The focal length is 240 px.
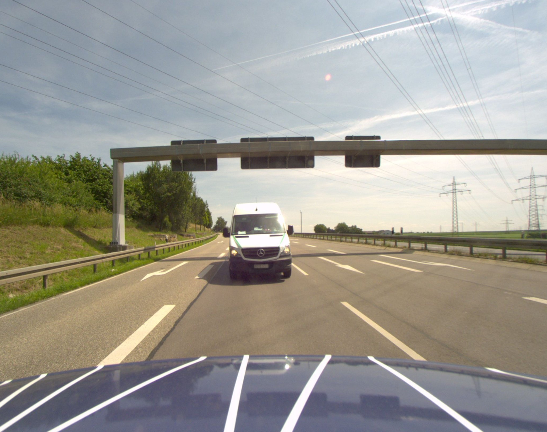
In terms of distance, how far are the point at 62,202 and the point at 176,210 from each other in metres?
12.2

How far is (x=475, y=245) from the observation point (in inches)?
431

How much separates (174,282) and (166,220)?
23369 mm

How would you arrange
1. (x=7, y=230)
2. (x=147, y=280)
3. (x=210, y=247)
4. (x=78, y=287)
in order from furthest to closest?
(x=210, y=247)
(x=7, y=230)
(x=147, y=280)
(x=78, y=287)

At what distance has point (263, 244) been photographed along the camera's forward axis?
722 cm

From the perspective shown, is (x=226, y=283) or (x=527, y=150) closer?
(x=226, y=283)

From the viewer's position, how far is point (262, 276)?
6.77 m

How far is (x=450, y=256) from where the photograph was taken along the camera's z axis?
1194 centimetres

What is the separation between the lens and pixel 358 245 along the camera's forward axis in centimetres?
2019

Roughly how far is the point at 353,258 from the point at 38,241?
15.0 m

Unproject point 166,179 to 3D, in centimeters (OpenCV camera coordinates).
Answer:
(-1142, -385, 2482)

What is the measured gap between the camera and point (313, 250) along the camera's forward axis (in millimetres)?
18189

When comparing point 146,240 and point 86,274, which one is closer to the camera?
point 86,274

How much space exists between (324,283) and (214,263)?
6451mm

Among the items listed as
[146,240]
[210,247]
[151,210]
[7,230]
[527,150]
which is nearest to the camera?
[7,230]

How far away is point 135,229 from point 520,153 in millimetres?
28085

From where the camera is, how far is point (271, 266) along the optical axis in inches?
275

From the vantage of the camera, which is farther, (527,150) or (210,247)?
(210,247)

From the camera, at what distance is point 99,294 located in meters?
6.23

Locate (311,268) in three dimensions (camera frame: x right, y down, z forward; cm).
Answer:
(153, 219, 1023)

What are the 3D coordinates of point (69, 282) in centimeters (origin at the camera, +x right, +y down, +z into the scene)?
(-784, 255, 828)

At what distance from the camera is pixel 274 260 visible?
7010 millimetres

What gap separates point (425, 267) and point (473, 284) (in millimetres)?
2896
